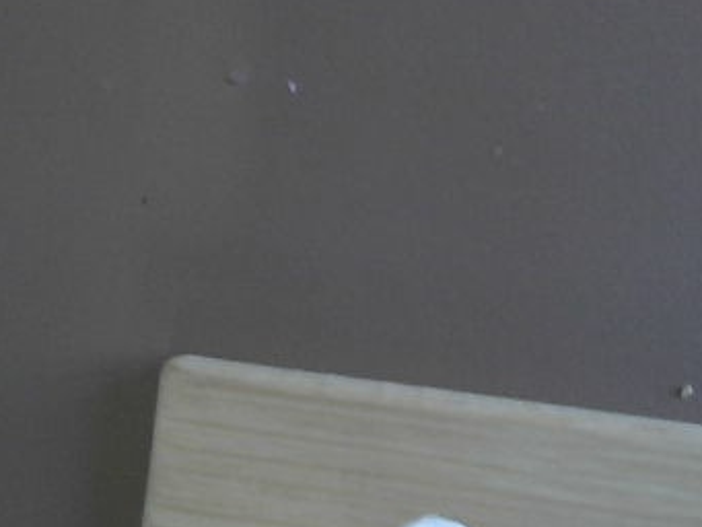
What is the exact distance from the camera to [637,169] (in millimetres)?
238

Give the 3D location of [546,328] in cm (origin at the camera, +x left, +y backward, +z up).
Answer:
(-4.9, -23.9, -1.6)

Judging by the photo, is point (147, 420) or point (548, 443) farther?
point (147, 420)

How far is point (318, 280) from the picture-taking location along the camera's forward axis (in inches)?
9.72

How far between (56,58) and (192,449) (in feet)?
0.366

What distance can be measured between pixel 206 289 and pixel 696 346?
0.125 m

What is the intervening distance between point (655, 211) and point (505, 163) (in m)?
0.039

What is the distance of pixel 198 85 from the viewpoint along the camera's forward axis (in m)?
0.252

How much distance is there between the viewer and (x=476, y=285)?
0.242 metres

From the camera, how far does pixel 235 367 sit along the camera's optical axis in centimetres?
23.5

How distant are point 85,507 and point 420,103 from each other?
138mm

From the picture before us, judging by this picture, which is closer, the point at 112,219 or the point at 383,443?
the point at 383,443

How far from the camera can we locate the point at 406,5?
246 millimetres

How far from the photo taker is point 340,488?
227 millimetres

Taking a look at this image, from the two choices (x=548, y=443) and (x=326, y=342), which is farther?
(x=326, y=342)

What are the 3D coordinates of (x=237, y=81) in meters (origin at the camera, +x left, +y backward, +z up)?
(0.030, -0.251, 0.048)

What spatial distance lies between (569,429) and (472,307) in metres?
0.040

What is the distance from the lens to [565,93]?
0.240m

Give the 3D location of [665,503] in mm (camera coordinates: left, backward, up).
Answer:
(-72, -218, -55)

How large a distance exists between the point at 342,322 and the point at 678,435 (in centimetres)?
8.6

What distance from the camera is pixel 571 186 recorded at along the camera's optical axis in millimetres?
240
